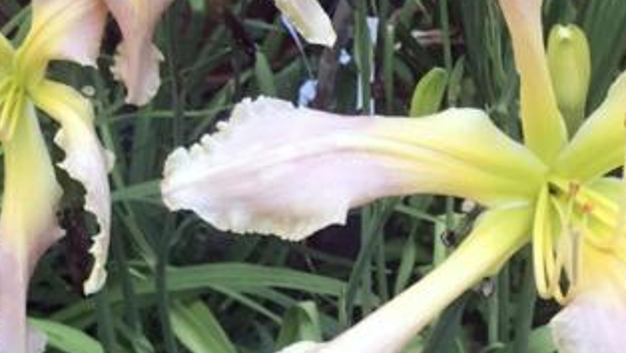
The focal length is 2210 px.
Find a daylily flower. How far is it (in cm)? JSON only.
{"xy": [559, 214], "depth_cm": 64.4}
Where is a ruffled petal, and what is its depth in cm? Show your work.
Pixel: (339, 164)
Edges: (164, 176), (531, 156)
Size in pixels = sqrt((531 - 164)^2 + (176 - 156)^2) = 368 px
Physical size: about 10.2 cm
Depth = focal length * physical size / size in pixels = 2210 * 10.2 / 368 = 61.3 cm
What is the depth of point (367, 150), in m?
0.621
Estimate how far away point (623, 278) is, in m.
0.614
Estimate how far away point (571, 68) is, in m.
0.639
